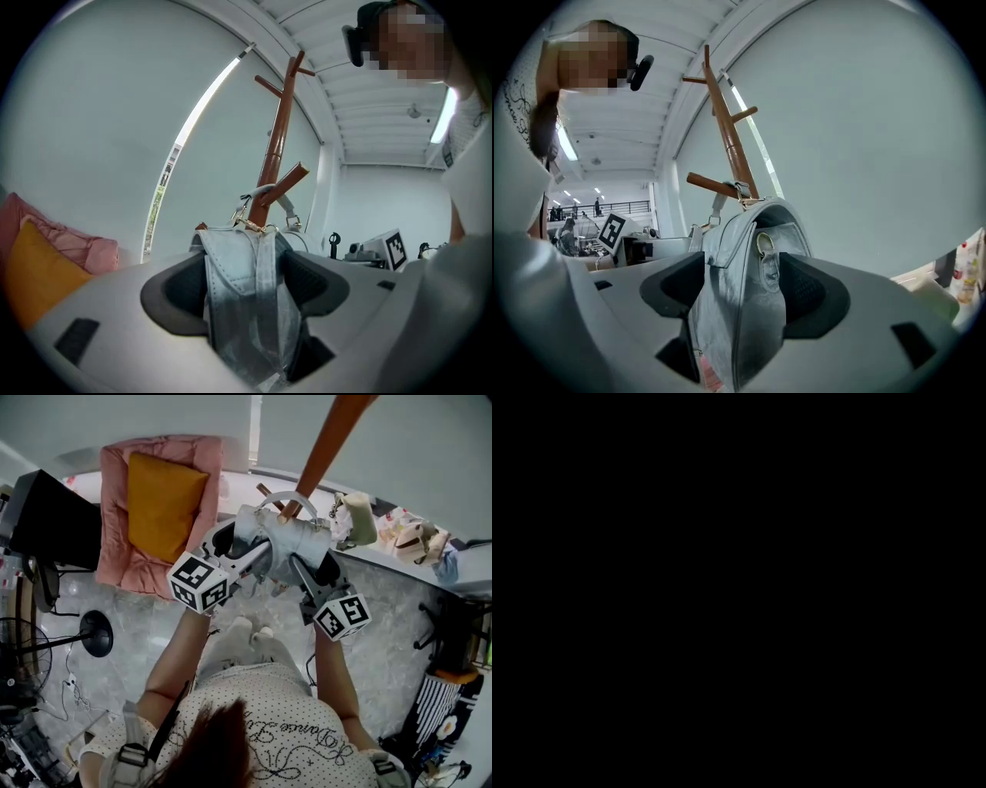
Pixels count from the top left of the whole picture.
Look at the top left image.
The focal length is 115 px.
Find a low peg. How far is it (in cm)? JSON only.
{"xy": [282, 182], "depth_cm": 13.0}
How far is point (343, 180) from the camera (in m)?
2.220
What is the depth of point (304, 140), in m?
1.307
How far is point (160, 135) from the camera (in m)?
0.407
